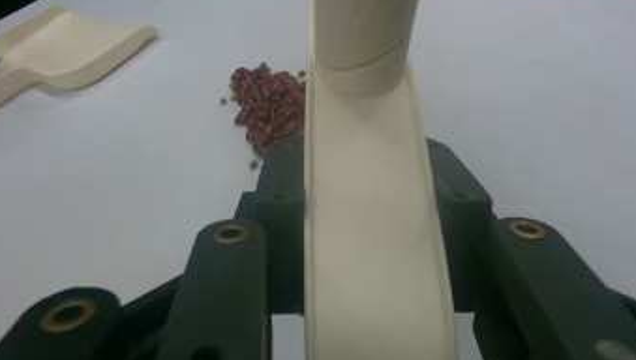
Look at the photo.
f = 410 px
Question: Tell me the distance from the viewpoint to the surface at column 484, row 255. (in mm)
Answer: 76

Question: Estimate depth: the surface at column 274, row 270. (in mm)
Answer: 80

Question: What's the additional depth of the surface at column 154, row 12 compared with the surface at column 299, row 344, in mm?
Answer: 267

